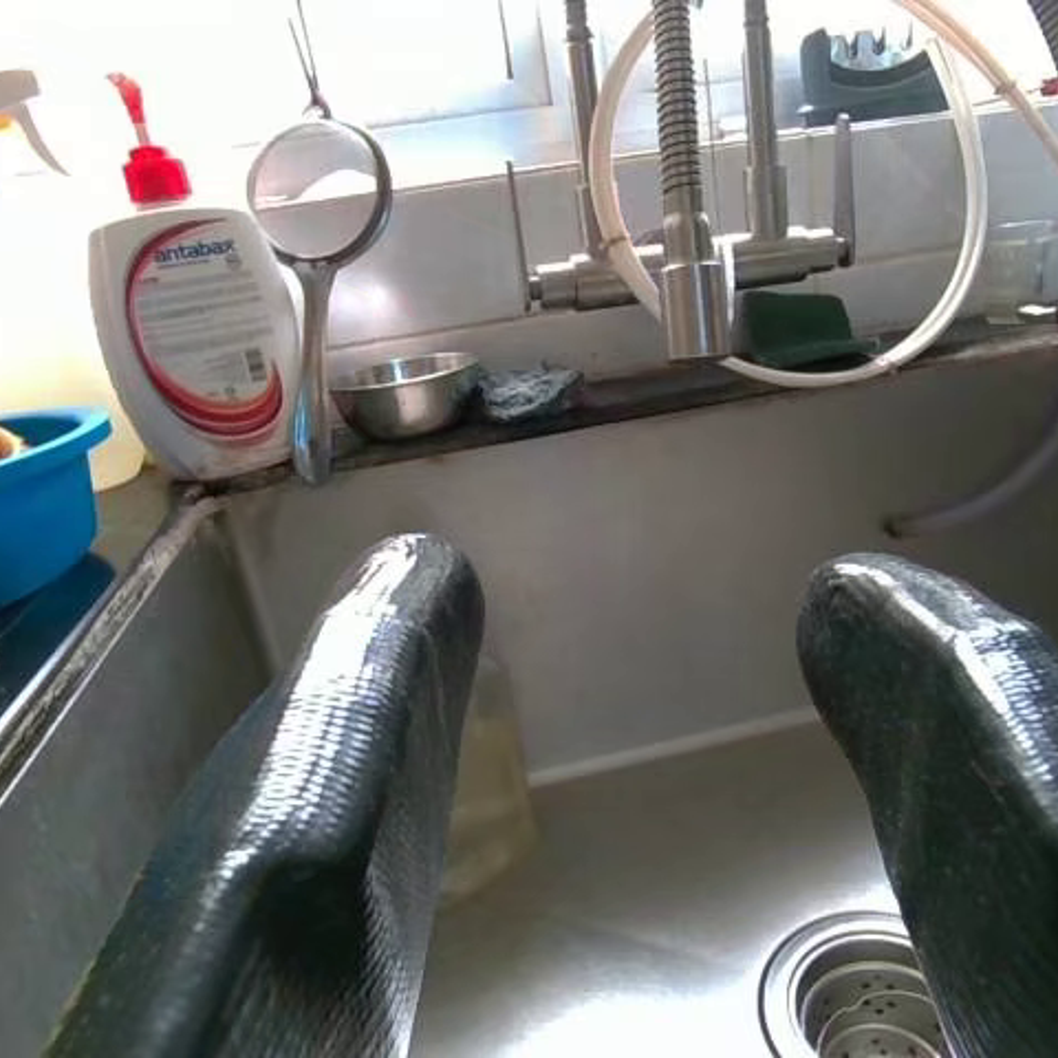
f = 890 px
camera frame is x right, y down, z forward. where is the drain, in inches? (4.7, 8.8, 16.8)
